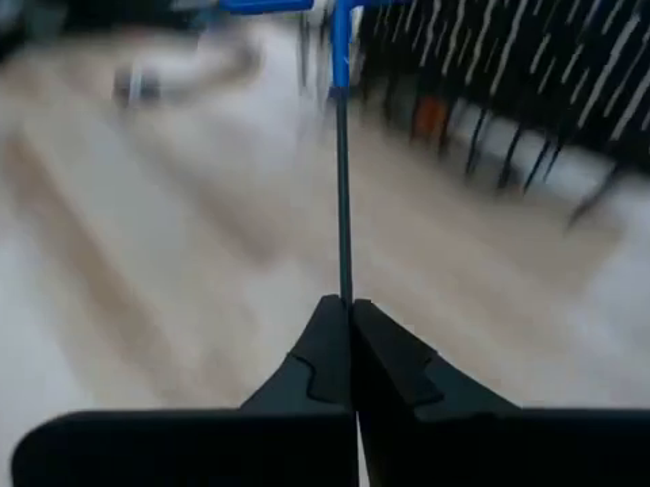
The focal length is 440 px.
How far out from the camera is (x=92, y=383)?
0.200 metres

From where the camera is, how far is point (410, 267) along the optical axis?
28.0 cm

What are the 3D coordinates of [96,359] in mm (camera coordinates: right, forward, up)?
(-113, 210, -57)

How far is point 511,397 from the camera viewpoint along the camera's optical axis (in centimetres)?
21.4

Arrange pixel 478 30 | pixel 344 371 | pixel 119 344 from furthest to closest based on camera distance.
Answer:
pixel 478 30
pixel 119 344
pixel 344 371

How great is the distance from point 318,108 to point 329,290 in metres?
0.256

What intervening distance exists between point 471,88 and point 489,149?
0.185 ft

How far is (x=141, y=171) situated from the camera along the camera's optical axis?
340 millimetres

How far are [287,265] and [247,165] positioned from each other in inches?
4.83

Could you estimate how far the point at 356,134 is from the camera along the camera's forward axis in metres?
0.413

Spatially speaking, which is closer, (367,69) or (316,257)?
(316,257)

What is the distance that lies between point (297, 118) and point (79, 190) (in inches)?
8.30

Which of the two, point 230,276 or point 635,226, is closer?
point 230,276

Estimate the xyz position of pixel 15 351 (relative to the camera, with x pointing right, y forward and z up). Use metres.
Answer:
(-0.154, 0.209, -0.053)

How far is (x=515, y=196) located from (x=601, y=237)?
6.7 centimetres

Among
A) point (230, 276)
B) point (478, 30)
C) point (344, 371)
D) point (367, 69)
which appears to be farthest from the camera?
point (367, 69)

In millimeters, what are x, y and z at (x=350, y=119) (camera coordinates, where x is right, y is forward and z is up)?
(25, 439, 124)

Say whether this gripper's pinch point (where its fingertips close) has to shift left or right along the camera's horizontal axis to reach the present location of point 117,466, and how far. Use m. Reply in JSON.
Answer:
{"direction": "left", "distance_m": 0.024}

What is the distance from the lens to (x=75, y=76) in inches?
18.65

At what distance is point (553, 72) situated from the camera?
0.337 metres

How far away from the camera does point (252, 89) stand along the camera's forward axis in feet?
1.564

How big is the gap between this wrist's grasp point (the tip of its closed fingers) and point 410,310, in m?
0.150

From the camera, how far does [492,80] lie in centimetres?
37.6

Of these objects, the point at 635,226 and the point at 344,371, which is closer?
the point at 344,371

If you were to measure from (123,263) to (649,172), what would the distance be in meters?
0.361

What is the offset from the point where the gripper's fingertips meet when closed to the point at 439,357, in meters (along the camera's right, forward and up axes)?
(0.012, -0.035, 0.000)

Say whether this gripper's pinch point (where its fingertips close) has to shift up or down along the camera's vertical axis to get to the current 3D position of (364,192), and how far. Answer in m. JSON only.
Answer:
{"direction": "up", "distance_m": 0.058}
